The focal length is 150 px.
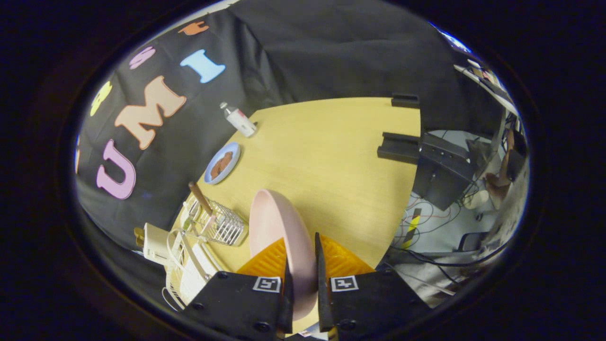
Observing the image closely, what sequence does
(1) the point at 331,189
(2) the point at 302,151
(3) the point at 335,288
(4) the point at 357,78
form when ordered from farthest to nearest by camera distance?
(4) the point at 357,78, (2) the point at 302,151, (1) the point at 331,189, (3) the point at 335,288

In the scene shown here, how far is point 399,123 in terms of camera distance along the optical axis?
0.27 meters

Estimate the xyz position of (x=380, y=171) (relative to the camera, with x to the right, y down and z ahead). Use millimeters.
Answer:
(123, -10, 237)

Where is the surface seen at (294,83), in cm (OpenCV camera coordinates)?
(-8.8, -75.4, 90.3)

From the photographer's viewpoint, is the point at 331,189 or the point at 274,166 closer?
the point at 331,189

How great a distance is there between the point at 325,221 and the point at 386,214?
0.10 meters

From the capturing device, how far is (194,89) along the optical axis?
562 millimetres

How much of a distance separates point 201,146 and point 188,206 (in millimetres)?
413

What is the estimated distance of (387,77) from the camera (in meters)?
0.52

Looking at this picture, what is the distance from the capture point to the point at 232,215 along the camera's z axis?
0.942 feet

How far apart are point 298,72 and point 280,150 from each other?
0.79 meters

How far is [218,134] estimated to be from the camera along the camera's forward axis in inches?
30.28

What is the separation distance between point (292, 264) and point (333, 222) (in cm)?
16.2

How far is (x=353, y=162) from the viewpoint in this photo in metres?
0.28

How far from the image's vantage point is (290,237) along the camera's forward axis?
96mm

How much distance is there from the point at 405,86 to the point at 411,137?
1.865ft

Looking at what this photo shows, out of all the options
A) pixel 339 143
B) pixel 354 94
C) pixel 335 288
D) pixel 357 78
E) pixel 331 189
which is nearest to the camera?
pixel 335 288

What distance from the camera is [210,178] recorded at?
54.5 centimetres

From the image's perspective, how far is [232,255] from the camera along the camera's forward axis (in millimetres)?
285

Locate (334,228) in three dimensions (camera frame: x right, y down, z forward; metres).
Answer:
(0.042, 0.093, 0.227)

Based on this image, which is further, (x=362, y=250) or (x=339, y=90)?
(x=339, y=90)

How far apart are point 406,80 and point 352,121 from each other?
0.50m

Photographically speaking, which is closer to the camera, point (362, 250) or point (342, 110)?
point (362, 250)
